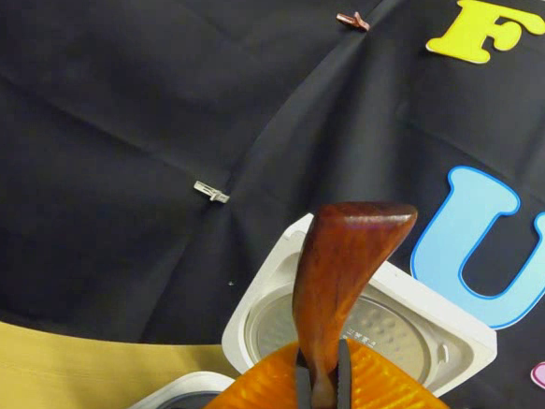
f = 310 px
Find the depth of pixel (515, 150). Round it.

17 in.

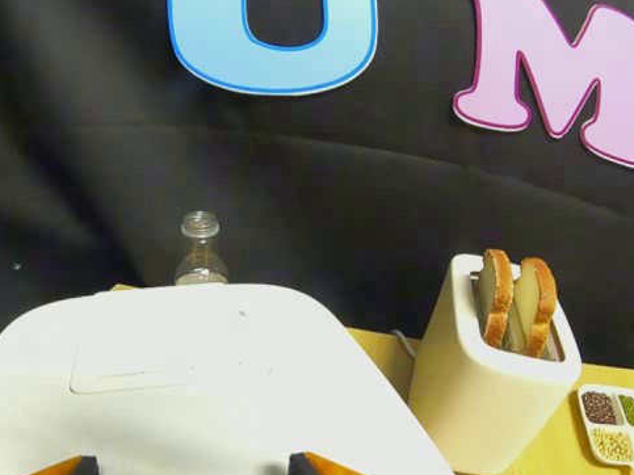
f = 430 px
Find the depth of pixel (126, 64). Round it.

20 in.

